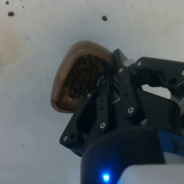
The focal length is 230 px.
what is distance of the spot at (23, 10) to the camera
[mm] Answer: approx. 360 millimetres
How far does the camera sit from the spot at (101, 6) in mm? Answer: approx. 357 millimetres
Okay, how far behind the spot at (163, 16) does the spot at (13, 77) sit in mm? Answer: approx. 79 millimetres
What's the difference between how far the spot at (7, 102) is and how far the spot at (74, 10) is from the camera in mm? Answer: approx. 132 millimetres
